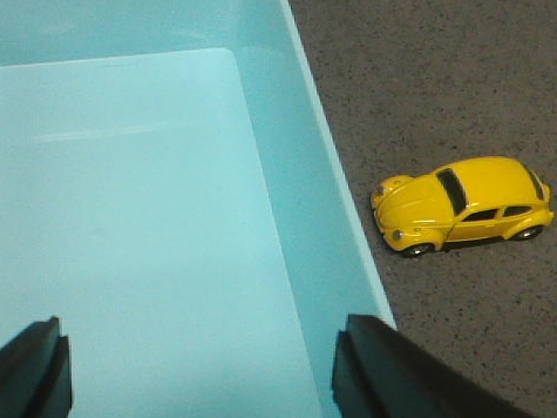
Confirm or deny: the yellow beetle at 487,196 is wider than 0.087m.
No.
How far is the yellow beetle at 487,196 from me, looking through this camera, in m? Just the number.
0.317
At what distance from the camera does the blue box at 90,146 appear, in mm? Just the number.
378
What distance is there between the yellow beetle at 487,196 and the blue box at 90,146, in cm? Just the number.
24.0
